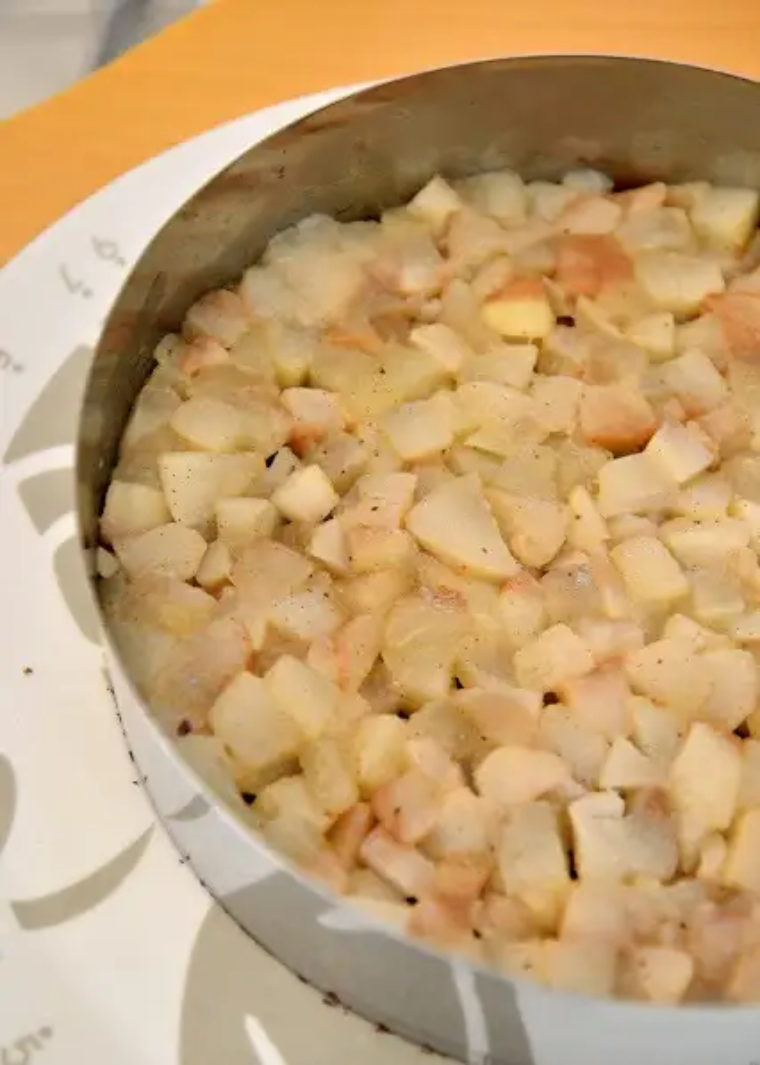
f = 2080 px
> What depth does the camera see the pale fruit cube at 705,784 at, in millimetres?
350
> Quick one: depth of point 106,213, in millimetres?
437
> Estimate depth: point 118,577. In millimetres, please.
375
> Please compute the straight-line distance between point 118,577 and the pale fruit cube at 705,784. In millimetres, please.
110
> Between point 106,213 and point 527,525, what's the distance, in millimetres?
119
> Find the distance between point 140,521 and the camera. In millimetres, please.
386
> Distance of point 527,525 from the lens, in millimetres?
385
